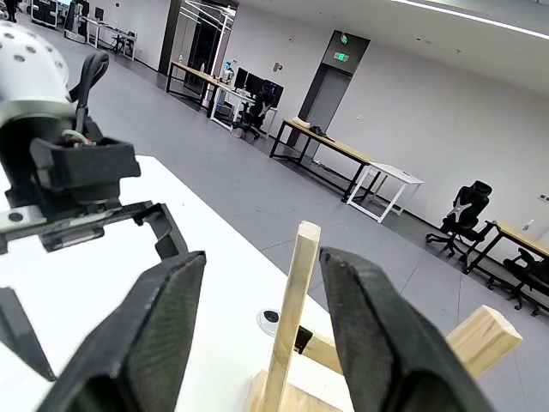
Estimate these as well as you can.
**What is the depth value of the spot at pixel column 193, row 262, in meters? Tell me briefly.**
From the lens, the spot at pixel column 193, row 262 is about 0.086 meters away.

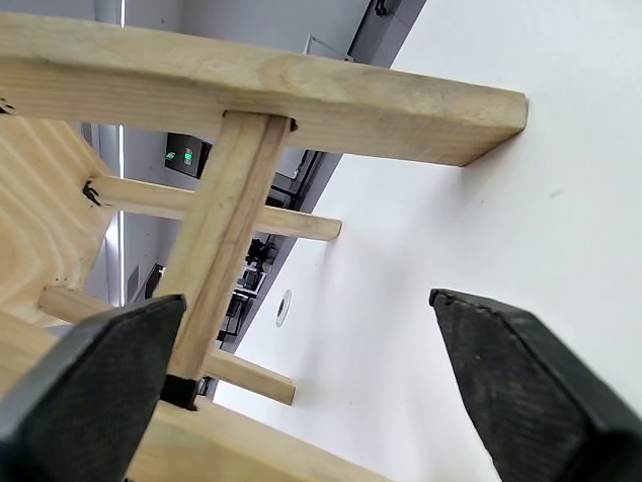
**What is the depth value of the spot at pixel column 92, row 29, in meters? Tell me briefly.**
From the lens, the spot at pixel column 92, row 29 is about 0.119 meters away.

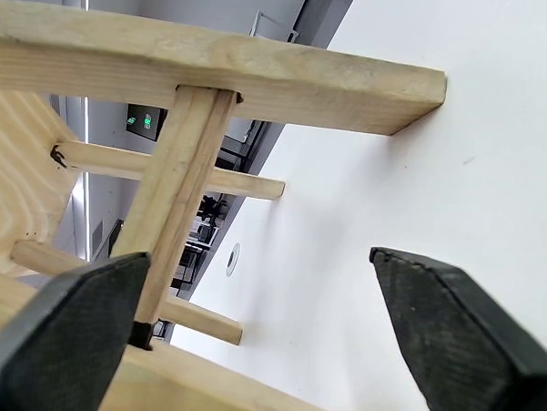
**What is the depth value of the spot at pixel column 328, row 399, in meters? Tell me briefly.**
From the lens, the spot at pixel column 328, row 399 is about 0.137 meters away.

